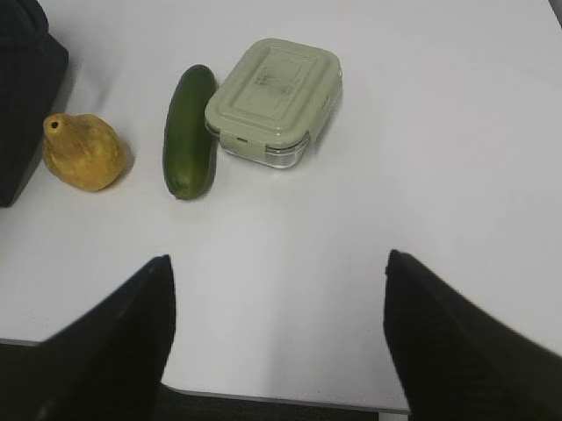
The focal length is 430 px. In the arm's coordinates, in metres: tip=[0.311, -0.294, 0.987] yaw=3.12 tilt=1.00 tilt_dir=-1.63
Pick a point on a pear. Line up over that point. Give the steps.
Pear: pixel (84, 153)
Where the gripper would land: (256, 403)
Error right in the picture ≈ -0.156 m
Error up in the picture ≈ 0.200 m
Picture right, in the arm's axes = (cos(yaw), sin(yaw)) = (cos(3.12), sin(3.12)) = (-1.000, 0.022)
Picture up, in the arm's axes = (-sin(yaw), cos(yaw)) = (-0.022, -1.000)
Move = error right * picture right + error up * picture up = -0.156 * (-1.000, 0.022) + 0.200 * (-0.022, -1.000) = (0.152, -0.203) m
Target = tip + move = (0.311, -0.294) + (0.152, -0.203) = (0.463, -0.497) m
Length of the move = sqrt(0.152^2 + (-0.203)^2) = 0.254 m
Lined up to begin with (within 0.02 m)? 0.254 >= 0.02, so no
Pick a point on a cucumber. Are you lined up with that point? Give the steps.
Cucumber: pixel (190, 146)
Where the gripper would land: (256, 403)
Error right in the picture ≈ -0.067 m
Error up in the picture ≈ 0.217 m
Picture right, in the arm's axes = (cos(yaw), sin(yaw)) = (cos(3.12), sin(3.12)) = (-1.000, 0.022)
Picture up, in the arm's axes = (-sin(yaw), cos(yaw)) = (-0.022, -1.000)
Move = error right * picture right + error up * picture up = -0.067 * (-1.000, 0.022) + 0.217 * (-0.022, -1.000) = (0.062, -0.218) m
Target = tip + move = (0.311, -0.294) + (0.062, -0.218) = (0.373, -0.512) m
Length of the move = sqrt(0.062^2 + (-0.218)^2) = 0.227 m
Lined up (within 0.02 m)? 0.227 >= 0.02, so no
